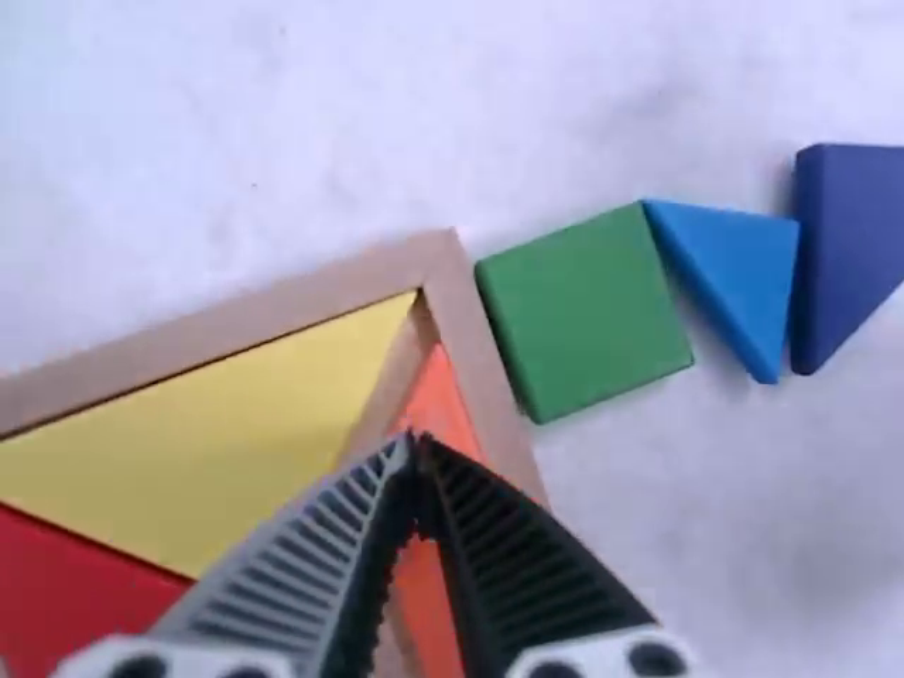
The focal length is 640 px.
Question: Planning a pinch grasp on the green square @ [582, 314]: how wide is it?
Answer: Around 1.3 inches, I'd say.

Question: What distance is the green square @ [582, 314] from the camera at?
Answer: That's 4.8 inches.

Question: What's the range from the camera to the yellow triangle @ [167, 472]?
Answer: 4.7 inches, roughly.

